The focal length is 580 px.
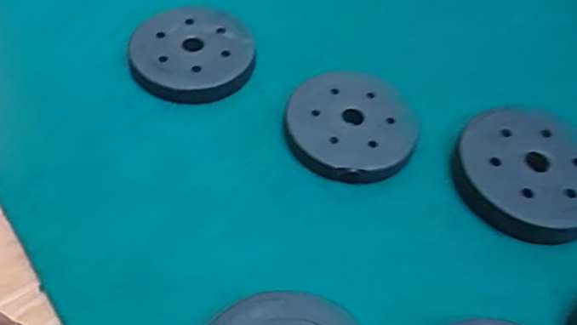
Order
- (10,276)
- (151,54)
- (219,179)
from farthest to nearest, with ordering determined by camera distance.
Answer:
(151,54)
(219,179)
(10,276)

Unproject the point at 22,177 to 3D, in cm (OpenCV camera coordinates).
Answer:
(-33.2, 1.9, 72.0)

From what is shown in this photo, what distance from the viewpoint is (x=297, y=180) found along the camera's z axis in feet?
2.349

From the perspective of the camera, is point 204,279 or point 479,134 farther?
point 479,134

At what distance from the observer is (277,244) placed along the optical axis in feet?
2.188

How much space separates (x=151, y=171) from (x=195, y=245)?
0.388 ft

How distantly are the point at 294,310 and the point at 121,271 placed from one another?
0.199 m

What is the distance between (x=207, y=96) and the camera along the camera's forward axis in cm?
77.9

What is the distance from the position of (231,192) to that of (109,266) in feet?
0.532

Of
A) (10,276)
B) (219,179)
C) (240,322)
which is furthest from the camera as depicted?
(219,179)

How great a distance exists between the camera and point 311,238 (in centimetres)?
67.5

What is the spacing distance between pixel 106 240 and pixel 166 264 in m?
0.078

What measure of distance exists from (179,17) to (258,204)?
12.95 inches

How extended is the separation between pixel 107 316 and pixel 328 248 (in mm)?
252

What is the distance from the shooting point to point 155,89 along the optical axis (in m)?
0.770

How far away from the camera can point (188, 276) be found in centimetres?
63.0

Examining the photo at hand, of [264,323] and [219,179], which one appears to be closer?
[264,323]

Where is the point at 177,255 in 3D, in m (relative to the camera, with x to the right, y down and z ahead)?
(-0.124, 0.104, 0.646)

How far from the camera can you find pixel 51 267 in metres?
0.631

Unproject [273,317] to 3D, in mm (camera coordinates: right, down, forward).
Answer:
(-15, 153, 570)

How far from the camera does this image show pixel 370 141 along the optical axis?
73.8cm

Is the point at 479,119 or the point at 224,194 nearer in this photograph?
the point at 224,194

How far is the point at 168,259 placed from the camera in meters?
0.644
